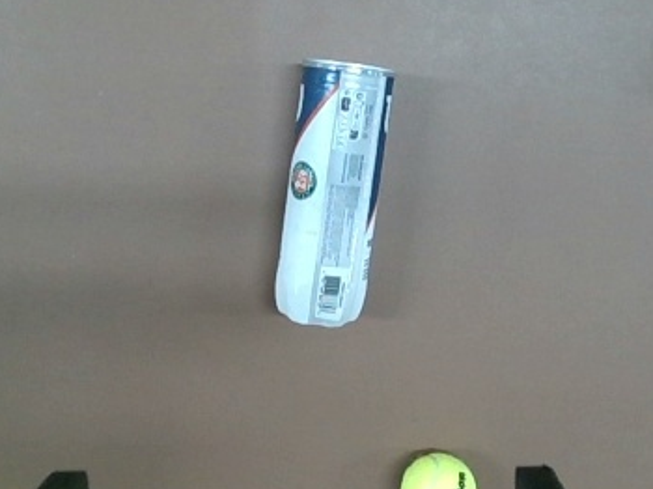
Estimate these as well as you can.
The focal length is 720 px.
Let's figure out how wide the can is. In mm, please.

67 mm

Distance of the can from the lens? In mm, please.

545 mm

